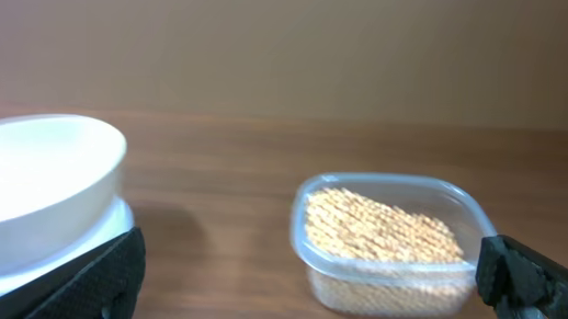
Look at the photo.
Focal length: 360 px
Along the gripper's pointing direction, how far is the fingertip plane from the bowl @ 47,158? About 233 millimeters.
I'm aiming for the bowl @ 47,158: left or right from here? Left.
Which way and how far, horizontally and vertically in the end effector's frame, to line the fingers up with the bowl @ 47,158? Left by 273 millimeters; down by 110 millimeters.
